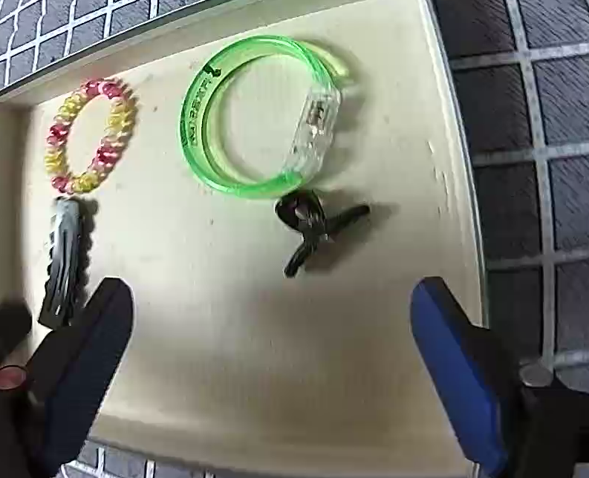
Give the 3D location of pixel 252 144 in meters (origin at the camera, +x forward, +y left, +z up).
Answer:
(0.211, 0.020, 0.044)

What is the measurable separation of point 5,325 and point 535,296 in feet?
0.678

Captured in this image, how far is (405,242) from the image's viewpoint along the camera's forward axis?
18.5 cm

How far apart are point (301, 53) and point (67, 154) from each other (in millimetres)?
165

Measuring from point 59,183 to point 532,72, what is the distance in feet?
0.858

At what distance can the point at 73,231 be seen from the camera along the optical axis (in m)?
0.245

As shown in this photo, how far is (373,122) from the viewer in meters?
0.191

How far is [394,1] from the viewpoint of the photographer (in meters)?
0.188

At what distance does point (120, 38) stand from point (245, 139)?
0.088 metres

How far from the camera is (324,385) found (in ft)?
0.642

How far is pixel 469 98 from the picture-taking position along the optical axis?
178mm

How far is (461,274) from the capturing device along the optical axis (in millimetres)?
177

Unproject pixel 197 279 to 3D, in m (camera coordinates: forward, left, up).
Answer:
(0.219, 0.047, -0.020)

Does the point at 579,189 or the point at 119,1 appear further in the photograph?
the point at 119,1

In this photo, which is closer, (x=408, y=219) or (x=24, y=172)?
(x=408, y=219)

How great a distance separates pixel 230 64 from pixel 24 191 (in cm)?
17.5

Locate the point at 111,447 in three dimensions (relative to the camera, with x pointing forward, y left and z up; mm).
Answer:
(202, 89, -110)

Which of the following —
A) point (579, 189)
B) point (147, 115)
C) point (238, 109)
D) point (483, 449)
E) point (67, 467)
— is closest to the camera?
point (483, 449)

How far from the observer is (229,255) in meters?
0.213

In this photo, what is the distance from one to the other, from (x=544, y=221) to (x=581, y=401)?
0.111m

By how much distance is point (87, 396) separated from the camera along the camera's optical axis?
85mm

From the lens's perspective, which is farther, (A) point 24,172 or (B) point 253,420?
(A) point 24,172

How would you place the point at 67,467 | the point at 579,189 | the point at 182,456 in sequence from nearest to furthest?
the point at 579,189, the point at 182,456, the point at 67,467
